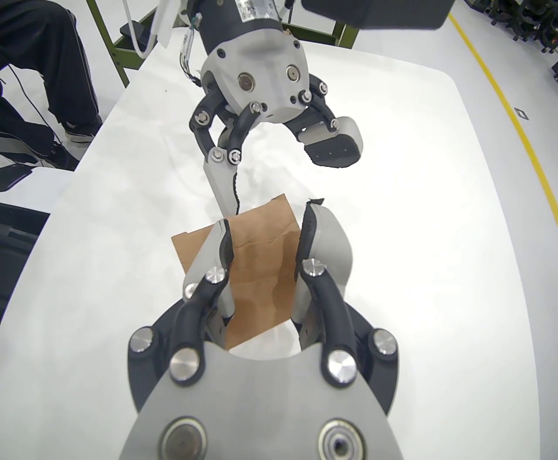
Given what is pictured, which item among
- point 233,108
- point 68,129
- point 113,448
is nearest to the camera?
point 233,108

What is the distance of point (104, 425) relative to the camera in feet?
0.55

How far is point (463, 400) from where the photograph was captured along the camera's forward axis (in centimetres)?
19.1

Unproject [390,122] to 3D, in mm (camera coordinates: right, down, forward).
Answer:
(194, -163, 331)

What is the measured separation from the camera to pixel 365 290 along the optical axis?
22.9 cm

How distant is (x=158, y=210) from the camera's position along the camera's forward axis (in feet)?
0.81

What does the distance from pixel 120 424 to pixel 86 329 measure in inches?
3.60

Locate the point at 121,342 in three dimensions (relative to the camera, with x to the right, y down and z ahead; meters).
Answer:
(-0.140, 0.113, 0.195)

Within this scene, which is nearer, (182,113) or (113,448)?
(113,448)

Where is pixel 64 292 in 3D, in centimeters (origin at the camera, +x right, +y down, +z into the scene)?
(-20.9, 7.1, 20.7)

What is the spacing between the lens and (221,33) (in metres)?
0.13

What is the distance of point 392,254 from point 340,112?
0.23 m

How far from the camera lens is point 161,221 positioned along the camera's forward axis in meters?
0.24

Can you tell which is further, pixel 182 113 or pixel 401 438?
pixel 182 113

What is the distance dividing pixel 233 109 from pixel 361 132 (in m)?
0.25

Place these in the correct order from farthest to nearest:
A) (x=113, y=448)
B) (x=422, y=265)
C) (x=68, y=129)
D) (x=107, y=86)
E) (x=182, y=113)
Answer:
(x=107, y=86) → (x=68, y=129) → (x=182, y=113) → (x=422, y=265) → (x=113, y=448)

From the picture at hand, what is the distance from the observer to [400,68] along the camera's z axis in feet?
1.28

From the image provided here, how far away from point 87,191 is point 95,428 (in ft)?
0.80

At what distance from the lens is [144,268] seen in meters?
0.22

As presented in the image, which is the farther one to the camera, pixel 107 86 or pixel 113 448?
pixel 107 86

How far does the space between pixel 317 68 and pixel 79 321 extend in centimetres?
49.5

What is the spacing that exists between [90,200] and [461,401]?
0.46 m

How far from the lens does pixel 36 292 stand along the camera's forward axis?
0.670 ft
